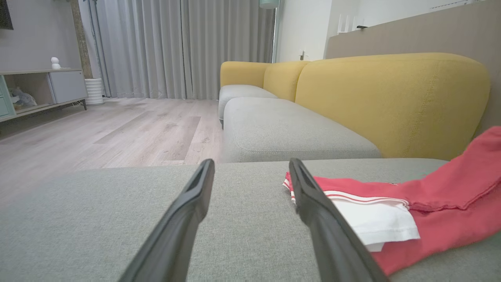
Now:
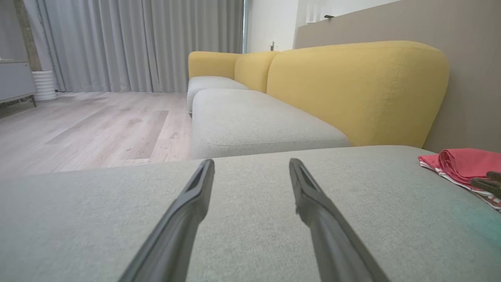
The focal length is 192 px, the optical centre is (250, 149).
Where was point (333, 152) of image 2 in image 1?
[362, 162]
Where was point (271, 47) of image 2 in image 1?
[301, 57]
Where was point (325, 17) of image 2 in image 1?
[358, 27]
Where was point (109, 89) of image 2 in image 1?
[148, 95]
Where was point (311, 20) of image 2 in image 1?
[343, 31]
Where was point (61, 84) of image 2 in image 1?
[107, 90]
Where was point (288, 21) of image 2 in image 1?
[319, 31]
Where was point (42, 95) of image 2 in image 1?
[92, 99]
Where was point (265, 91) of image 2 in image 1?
[294, 100]
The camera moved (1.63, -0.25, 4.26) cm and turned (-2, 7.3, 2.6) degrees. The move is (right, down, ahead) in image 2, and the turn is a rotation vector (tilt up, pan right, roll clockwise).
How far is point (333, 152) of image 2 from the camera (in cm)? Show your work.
Match in image 1: (362, 162)
Lens distortion: small
With the camera's turn undone = (362, 162) rotated by (2, -7.3, -2.6) degrees = (332, 150)
Disparity in y = 150 - 152 = -2 px, too small to triangulate
Depth by eye ~ 45.6 cm
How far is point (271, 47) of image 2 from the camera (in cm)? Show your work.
Match in image 1: (301, 57)
Lens distortion: small
With the camera's turn undone = (301, 57) rotated by (2, -7.3, -2.6) degrees = (272, 49)
Disparity in y = 49 - 47 = 2 px, too small to triangulate
Depth by eye ~ 214.6 cm
